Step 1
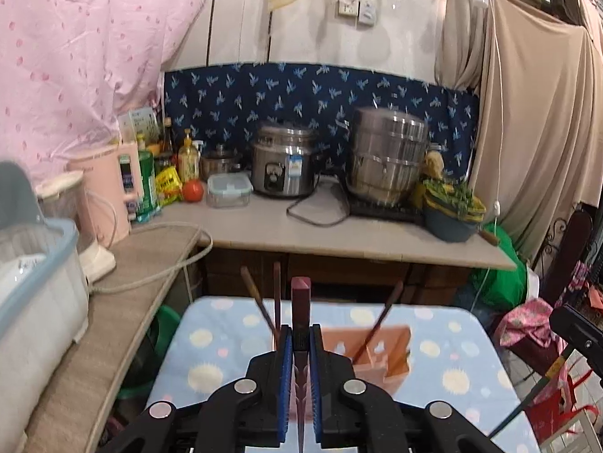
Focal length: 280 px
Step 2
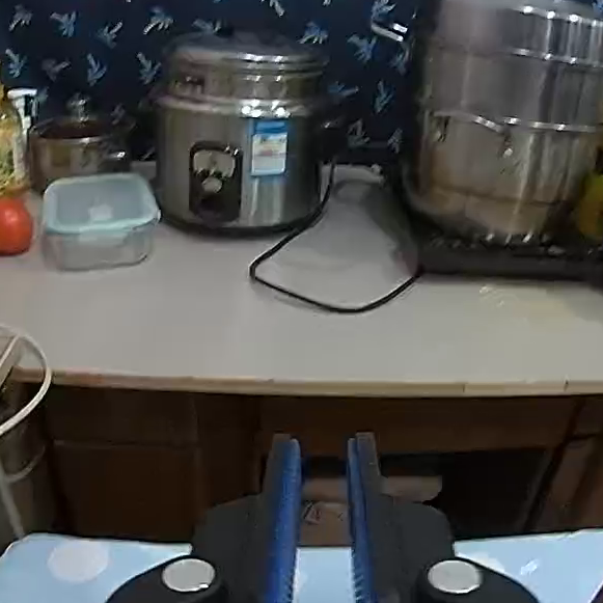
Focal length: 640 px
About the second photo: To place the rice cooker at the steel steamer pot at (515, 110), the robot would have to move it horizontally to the right in the image.
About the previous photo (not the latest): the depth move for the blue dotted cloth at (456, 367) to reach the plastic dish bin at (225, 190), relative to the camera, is farther
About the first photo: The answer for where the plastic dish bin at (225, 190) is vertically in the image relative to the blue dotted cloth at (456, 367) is up.
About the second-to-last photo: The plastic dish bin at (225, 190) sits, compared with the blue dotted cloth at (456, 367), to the left in the photo.
